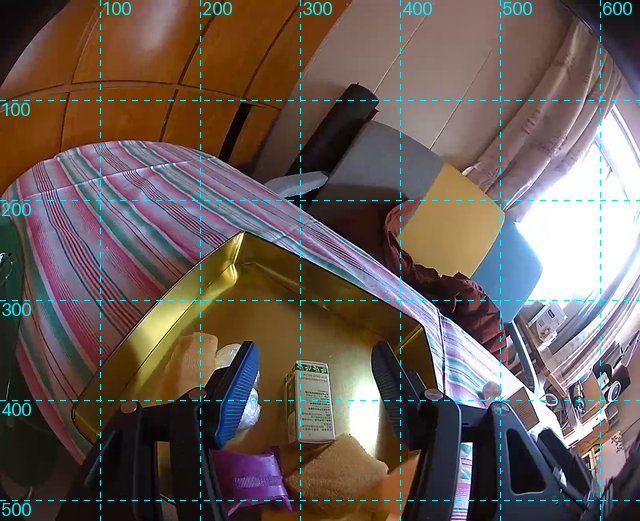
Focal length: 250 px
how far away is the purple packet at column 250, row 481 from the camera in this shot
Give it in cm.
10.7
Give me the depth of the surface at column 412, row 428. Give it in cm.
6.5
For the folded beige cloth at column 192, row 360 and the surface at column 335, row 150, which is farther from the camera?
surface at column 335, row 150
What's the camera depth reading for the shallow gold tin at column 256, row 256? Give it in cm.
30.6
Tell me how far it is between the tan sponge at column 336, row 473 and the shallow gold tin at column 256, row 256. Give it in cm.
25.5
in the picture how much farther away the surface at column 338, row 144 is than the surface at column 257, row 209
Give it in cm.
53.7
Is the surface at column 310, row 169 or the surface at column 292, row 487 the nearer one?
surface at column 292, row 487
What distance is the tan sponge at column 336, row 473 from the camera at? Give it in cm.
13.0
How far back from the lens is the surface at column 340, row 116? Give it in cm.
93.7
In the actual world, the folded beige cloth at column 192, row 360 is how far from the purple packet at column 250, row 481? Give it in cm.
8.2
